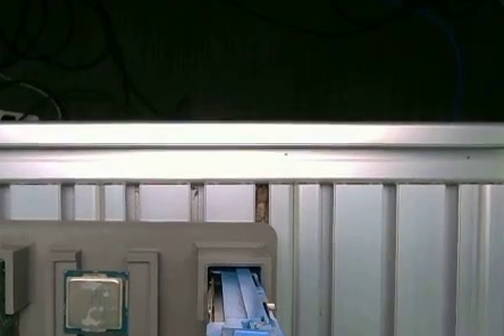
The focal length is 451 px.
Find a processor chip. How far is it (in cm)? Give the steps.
Position in the image: (94, 302)
Edges: (64, 302), (126, 302)
Span in pixels = 126 - 64 = 62 px
Real span ~ 3.6 cm
Depth = focal length * real span / span in pixels = 451 * 3.6 / 62 = 26.2 cm
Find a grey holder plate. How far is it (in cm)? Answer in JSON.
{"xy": [165, 244], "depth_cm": 26.8}
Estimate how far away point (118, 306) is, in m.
0.257
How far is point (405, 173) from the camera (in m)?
0.280
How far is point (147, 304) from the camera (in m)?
0.260
